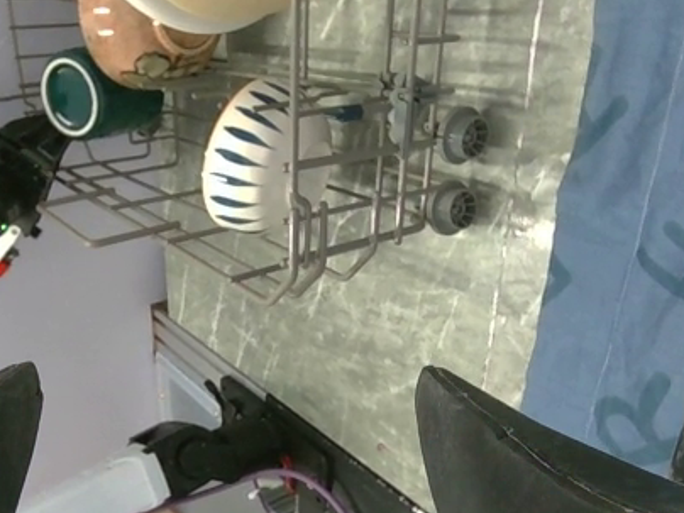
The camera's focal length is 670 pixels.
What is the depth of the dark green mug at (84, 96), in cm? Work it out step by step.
Real span: about 9.8 cm
Opposite edges: (44, 74), (139, 128)
Apparent span = sqrt((139 - 44)^2 + (128 - 74)^2) = 109 px
Depth = focal length * real span / apparent span = 670 * 9.8 / 109 = 60.2 cm
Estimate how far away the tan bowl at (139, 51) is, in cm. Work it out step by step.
Real span: about 10.5 cm
Opposite edges: (78, 10), (193, 73)
Apparent span = sqrt((193 - 78)^2 + (73 - 10)^2) = 131 px
Depth = focal length * real span / apparent span = 670 * 10.5 / 131 = 53.7 cm
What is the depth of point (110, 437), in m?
0.978
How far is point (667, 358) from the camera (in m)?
0.353
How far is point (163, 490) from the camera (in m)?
0.640
